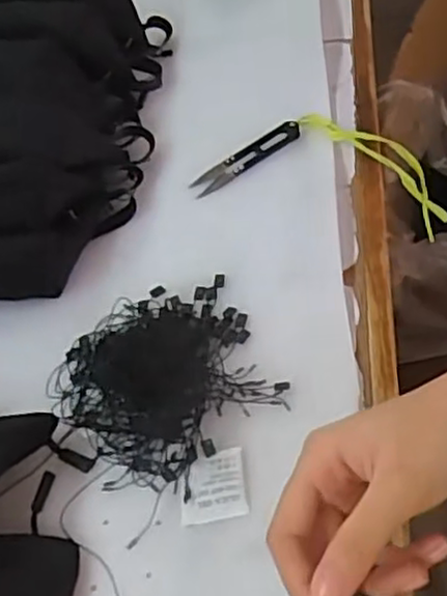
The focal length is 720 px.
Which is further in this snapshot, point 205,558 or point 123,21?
point 123,21

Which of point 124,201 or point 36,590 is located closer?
point 36,590

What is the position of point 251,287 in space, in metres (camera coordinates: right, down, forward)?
(0.021, -0.008, 0.530)

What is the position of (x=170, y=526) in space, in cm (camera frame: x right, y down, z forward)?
(-3.0, 13.4, 45.4)

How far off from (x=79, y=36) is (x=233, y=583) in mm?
435

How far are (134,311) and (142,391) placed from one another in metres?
0.07

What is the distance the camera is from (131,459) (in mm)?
475

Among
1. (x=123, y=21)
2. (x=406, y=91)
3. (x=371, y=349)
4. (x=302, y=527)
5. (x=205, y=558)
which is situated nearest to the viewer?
(x=302, y=527)

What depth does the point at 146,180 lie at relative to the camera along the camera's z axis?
593mm

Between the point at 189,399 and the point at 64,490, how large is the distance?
92mm

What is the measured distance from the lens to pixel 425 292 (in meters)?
0.69

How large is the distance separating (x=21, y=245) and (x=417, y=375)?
0.34m

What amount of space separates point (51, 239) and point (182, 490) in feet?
0.68

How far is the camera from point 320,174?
579 millimetres

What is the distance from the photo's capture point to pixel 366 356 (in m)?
0.49

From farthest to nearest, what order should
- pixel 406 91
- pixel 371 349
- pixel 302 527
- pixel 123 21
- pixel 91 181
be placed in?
pixel 406 91, pixel 123 21, pixel 91 181, pixel 371 349, pixel 302 527

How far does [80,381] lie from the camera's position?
503 millimetres

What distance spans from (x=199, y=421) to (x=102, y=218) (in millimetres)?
191

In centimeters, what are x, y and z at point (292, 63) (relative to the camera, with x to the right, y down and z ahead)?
(7.4, -25.1, 75.2)

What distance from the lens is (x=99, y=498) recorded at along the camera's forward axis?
1.543ft

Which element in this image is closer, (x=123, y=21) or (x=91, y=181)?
(x=91, y=181)

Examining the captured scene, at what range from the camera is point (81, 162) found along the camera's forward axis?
0.55 m

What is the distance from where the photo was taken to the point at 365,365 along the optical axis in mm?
491
